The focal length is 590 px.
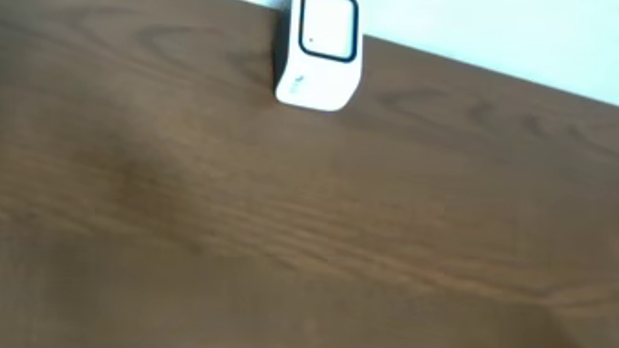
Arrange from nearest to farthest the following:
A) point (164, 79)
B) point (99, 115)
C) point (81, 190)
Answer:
1. point (81, 190)
2. point (99, 115)
3. point (164, 79)

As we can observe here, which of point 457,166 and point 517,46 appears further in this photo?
point 517,46

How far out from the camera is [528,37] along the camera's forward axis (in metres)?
0.826

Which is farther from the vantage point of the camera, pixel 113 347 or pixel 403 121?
pixel 403 121

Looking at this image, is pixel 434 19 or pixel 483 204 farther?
pixel 434 19

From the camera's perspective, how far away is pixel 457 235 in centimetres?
70.0

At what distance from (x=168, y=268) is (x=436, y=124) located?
15.79 inches

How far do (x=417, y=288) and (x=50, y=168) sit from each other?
0.392 metres

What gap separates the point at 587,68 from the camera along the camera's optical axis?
0.884 meters

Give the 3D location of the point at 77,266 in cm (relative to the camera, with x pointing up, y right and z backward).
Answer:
(-8.2, -20.5, -49.7)

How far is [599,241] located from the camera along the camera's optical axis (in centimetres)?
79.2

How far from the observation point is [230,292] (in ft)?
1.800

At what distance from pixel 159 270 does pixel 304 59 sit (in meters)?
0.276

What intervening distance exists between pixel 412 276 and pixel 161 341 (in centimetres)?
27.9

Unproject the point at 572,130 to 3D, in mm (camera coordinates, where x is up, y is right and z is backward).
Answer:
(60, 357, -882)

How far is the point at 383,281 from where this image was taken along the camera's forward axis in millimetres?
627

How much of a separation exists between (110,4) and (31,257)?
316mm

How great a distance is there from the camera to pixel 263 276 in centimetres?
57.2

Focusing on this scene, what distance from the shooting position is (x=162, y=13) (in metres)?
0.678

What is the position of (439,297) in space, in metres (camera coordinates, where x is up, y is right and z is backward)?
(-0.130, 0.133, -0.647)

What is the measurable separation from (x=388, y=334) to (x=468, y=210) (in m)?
0.201

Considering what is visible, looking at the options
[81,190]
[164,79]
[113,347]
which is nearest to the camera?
[113,347]

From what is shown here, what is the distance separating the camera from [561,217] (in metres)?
0.784
